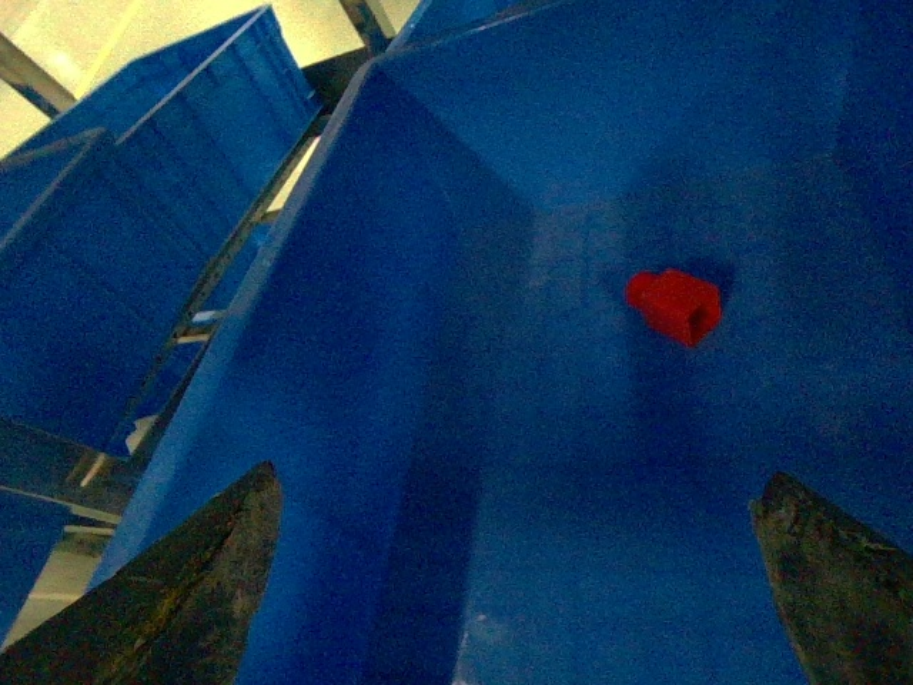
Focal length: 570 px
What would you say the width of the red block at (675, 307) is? ~1.7in
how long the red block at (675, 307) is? ~2.6in
